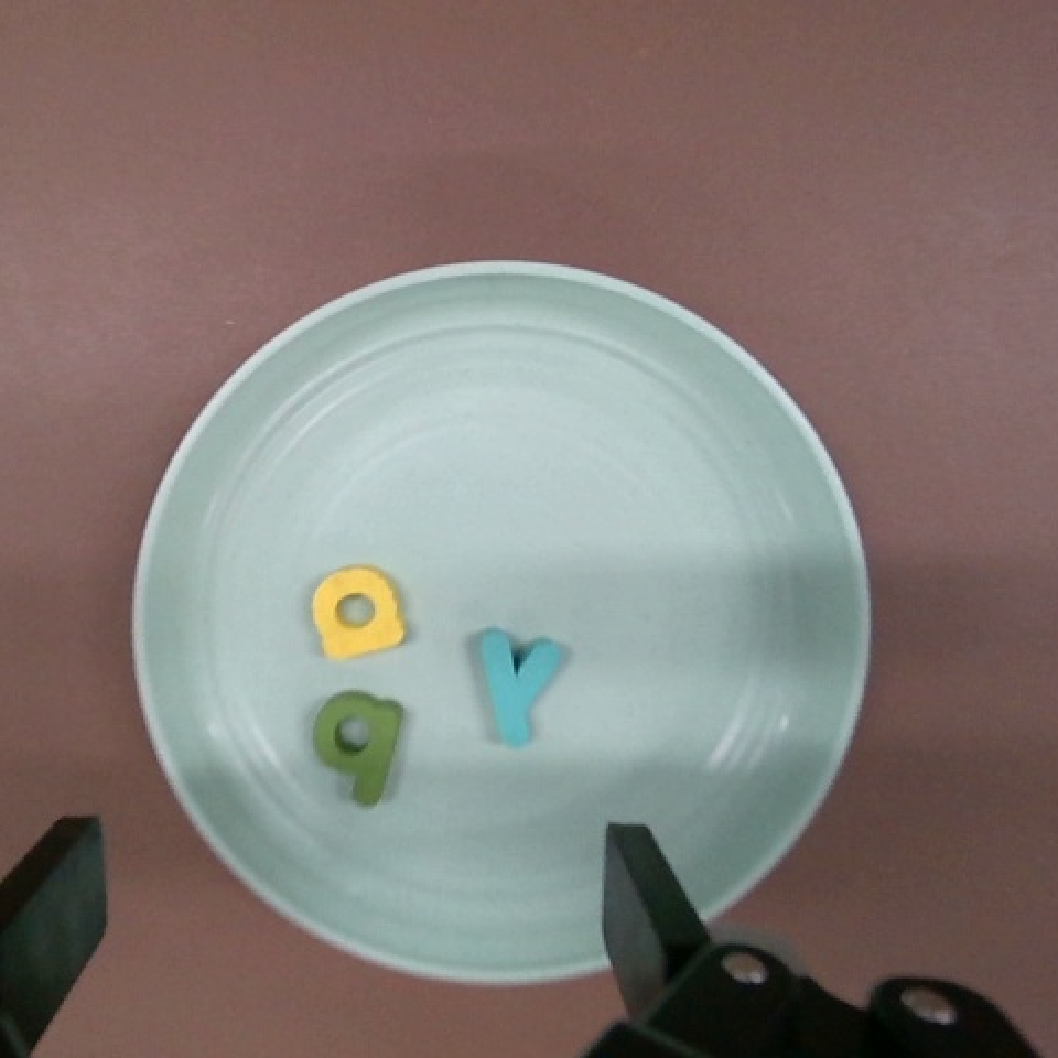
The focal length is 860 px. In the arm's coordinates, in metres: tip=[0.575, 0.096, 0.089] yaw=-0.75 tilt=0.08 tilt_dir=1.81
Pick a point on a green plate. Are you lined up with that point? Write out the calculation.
Green plate: pixel (677, 441)
Spot straight below the gripper: (397, 712)
Gap right in the picture ≈ 0.080 m
Gap up in the picture ≈ 0.079 m
Picture right, in the arm's axes = (cos(yaw), sin(yaw)) = (cos(-0.75), sin(-0.75)) = (0.732, -0.682)
Picture up, in the arm's axes = (-sin(yaw), cos(yaw)) = (0.682, 0.732)
Move = gap right × picture right + gap up × picture up = 0.080 × (0.732, -0.682) + 0.079 × (0.682, 0.732) = (0.112, 0.003) m
New position = tip + move = (0.575, 0.096) + (0.112, 0.003) = (0.687, 0.099) m
Distance to move = √(0.112² + 0.003²) = 0.112 m
Lined up (within 0.02 m)? 0.112 ≥ 0.02, so no
